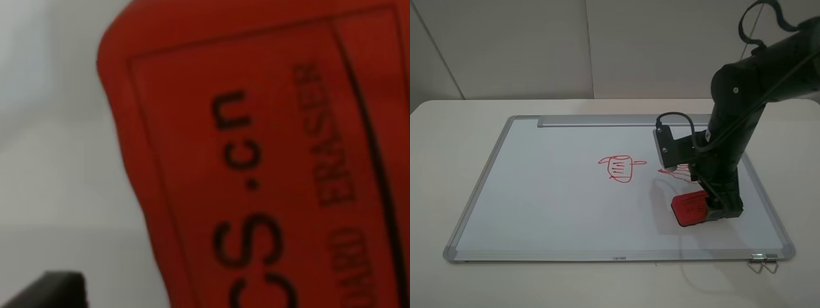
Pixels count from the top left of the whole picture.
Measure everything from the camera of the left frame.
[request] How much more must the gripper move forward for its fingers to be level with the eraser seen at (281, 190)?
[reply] 0.010m
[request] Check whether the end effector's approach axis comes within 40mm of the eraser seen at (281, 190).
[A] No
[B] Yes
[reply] B
